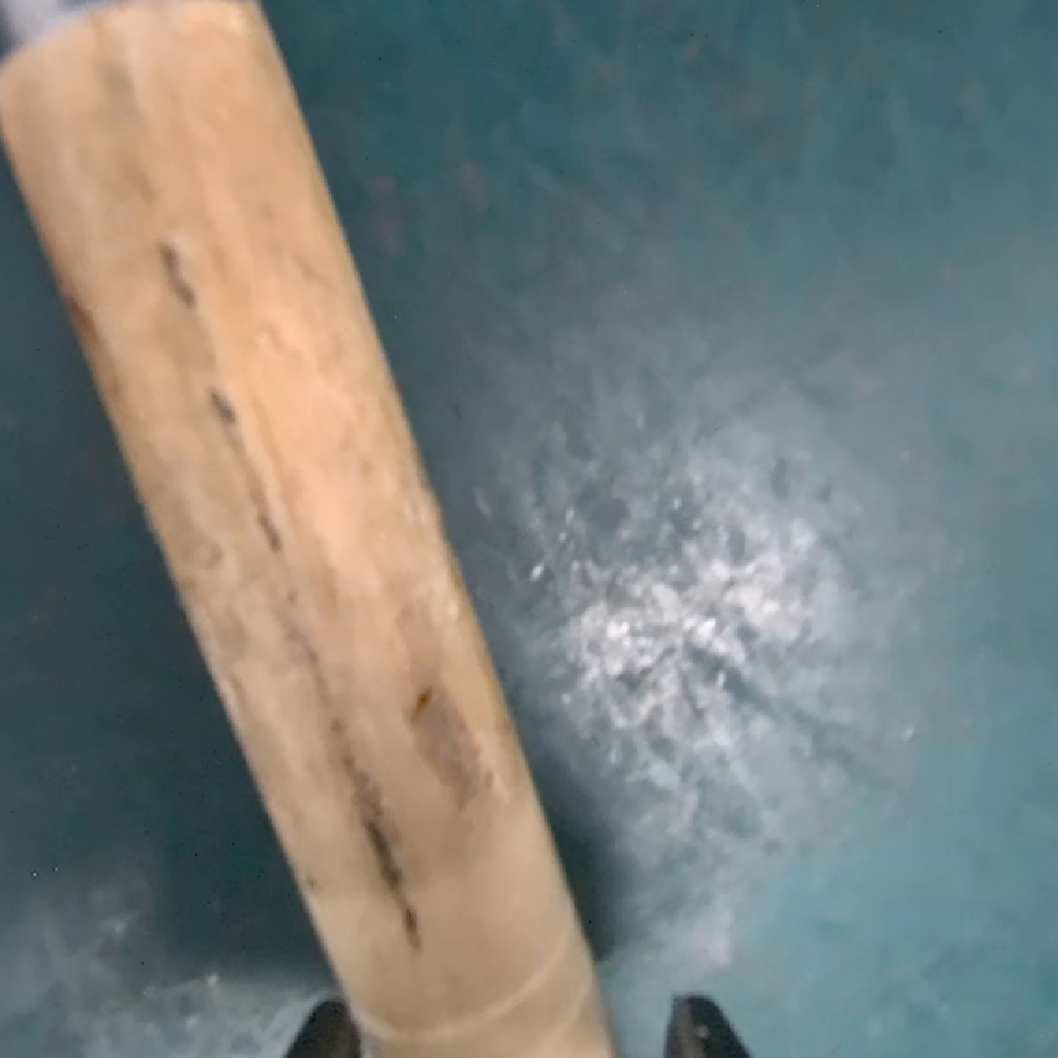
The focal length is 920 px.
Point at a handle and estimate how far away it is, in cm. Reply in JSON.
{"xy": [148, 110], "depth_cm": 6.2}
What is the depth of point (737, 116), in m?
0.08
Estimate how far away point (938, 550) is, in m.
0.10
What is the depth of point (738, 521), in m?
0.09
